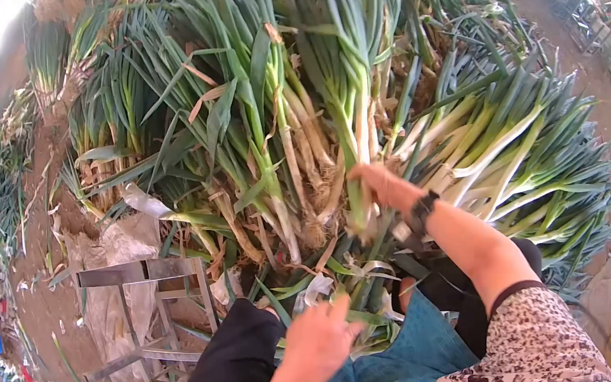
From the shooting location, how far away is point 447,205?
339 mm

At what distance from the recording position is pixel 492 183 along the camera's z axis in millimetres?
569

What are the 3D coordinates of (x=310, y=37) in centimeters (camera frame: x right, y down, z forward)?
(1.4, -47.6, 68.6)

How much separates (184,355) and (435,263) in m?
0.715

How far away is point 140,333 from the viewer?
2.051ft

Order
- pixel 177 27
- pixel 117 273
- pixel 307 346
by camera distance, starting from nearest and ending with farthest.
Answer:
pixel 307 346 < pixel 117 273 < pixel 177 27

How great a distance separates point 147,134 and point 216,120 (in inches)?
17.67

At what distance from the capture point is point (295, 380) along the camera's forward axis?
232 mm

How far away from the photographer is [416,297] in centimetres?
52.0

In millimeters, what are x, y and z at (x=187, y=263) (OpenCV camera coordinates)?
(-282, 175, 542)

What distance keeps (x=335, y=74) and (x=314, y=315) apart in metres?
0.591

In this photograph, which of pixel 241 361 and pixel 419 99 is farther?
pixel 419 99

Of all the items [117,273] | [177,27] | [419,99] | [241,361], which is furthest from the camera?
[419,99]

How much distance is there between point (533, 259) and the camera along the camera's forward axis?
0.987ft

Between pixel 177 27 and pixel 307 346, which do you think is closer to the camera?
pixel 307 346

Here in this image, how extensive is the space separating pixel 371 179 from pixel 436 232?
156 millimetres

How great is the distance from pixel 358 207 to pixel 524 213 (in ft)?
2.044

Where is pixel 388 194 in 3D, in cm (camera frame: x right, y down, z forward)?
(14.6, 0.6, 42.9)

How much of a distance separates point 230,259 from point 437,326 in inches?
22.45

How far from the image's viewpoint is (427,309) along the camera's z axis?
451mm

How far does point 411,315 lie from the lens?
51.5cm

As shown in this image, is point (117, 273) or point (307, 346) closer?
point (307, 346)

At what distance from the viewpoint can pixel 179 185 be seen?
78.3 centimetres
